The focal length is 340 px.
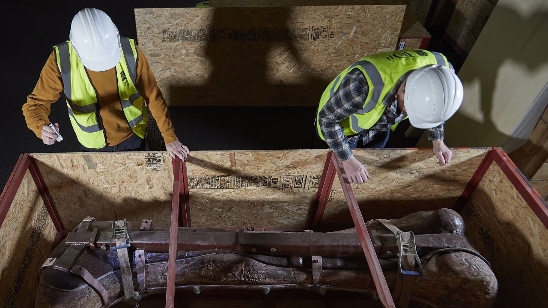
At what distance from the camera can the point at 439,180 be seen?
2.88m

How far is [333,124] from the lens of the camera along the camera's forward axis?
2.28 meters

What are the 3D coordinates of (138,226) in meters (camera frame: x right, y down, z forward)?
(-0.98, 0.53, 2.44)

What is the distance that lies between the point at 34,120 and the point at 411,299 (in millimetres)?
2797

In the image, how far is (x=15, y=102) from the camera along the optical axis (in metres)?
4.61

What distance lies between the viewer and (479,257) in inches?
86.6

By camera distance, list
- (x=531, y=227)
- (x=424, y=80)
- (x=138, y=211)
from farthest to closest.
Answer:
(x=138, y=211) > (x=531, y=227) > (x=424, y=80)

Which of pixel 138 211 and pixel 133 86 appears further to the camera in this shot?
pixel 138 211

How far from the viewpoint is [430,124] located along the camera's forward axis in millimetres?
2094

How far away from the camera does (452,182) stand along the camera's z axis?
2879mm

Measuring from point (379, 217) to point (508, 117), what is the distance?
1.52 meters

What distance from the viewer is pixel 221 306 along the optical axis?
2.59 meters

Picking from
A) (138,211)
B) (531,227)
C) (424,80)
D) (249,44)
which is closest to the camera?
(424,80)

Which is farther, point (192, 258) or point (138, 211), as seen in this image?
point (138, 211)

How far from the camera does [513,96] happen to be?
307 centimetres

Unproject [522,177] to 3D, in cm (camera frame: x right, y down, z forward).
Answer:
(179, 17, 242)

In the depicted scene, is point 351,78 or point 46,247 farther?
point 46,247

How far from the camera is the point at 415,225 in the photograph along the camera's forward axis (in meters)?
2.66

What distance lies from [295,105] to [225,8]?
1.63 m

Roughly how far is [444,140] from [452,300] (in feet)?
7.84

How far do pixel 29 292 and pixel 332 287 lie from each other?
2170 mm

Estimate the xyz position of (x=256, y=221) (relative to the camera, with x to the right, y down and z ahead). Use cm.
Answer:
(-16, 64, 315)

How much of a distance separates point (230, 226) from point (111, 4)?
231 inches
